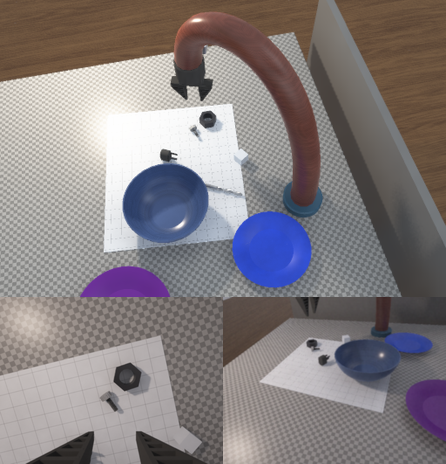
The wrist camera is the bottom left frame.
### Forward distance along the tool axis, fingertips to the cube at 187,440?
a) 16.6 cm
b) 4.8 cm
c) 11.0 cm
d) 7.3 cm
c

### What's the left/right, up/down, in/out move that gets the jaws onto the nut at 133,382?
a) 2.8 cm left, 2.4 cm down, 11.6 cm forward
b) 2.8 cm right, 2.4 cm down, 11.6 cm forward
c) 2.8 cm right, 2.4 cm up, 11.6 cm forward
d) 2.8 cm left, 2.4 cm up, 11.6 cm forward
c

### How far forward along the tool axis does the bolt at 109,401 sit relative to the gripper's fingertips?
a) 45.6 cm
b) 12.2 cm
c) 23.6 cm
b

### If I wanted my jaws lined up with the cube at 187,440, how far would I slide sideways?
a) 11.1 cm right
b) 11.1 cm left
a

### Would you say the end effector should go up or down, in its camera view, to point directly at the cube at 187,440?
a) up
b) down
b

